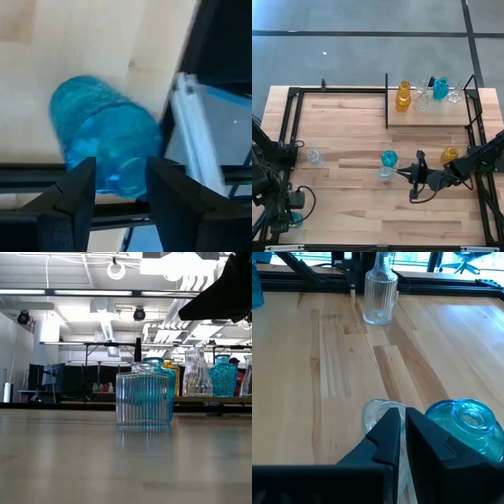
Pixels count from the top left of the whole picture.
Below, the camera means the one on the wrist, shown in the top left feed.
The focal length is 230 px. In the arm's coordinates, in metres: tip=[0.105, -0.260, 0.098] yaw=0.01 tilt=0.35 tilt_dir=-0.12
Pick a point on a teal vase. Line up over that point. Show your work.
Teal vase: at (105, 136)
Spot straight below the gripper: (118, 160)
Gap right in the picture ≈ -0.001 m
Gap up in the picture ≈ 0.007 m
Picture right, in the arm's axes = (cos(yaw), sin(yaw)) = (cos(0.01), sin(0.01)) = (1.000, 0.010)
Picture up, in the arm's axes = (-sin(yaw), cos(yaw)) = (-0.010, 1.000)
Move = gap right · picture right + gap up · picture up = -0.001 · (1.000, 0.010) + 0.007 · (-0.010, 1.000) = (-0.001, 0.007) m
Target = tip + move = (0.105, -0.260) + (-0.001, 0.007) = (0.104, -0.253) m
Distance to move = √((-0.001)² + 0.007²) = 0.007 m
Lined up before moving (within 0.02 m)? 0.007 < 0.02, so yes
